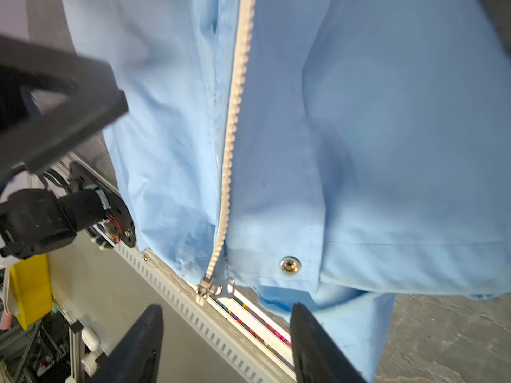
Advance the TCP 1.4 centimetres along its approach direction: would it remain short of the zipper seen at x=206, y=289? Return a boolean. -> True
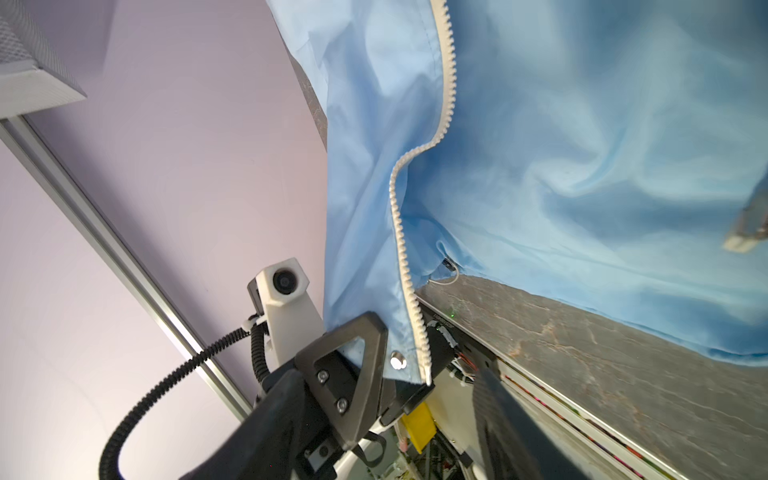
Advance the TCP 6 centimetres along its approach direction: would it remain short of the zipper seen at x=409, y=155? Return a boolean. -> True
